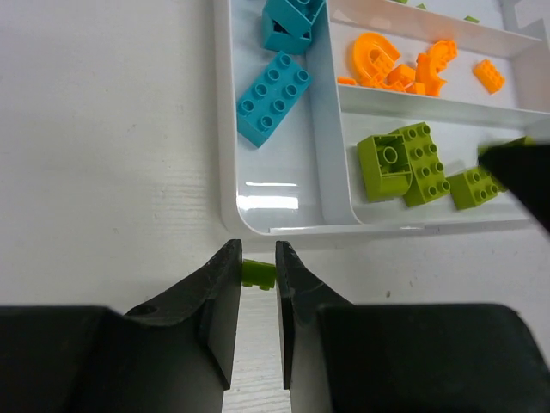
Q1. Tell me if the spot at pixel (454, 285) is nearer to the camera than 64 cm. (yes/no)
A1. yes

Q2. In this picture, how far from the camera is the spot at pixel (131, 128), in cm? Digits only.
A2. 21

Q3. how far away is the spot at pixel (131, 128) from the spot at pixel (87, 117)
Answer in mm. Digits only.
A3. 26

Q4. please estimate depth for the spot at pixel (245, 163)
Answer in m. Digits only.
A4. 0.24

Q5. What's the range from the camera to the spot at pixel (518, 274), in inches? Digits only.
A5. 13

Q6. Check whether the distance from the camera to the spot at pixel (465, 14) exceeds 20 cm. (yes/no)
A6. yes

